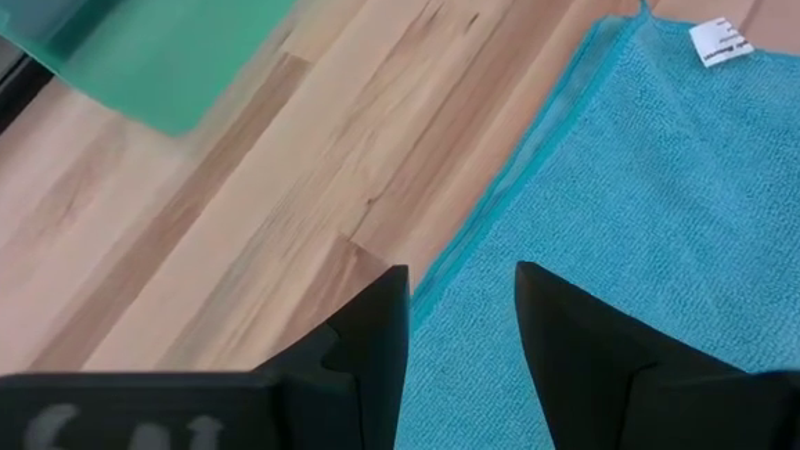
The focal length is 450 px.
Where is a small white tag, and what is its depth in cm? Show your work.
Pixel: (720, 42)
Edges: (714, 19), (728, 58)
Apparent size = sqrt((728 - 714)**2 + (58 - 19)**2) = 41 px
True size ~ 2.2 cm
Distance from the camera = focal length * true size / apparent size = 450 * 2.2 / 41 = 24.1 cm
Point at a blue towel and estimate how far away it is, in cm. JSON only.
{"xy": [670, 193], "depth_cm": 20.9}
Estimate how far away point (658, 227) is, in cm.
20.5
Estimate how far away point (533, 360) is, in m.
0.09
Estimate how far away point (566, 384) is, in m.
0.08
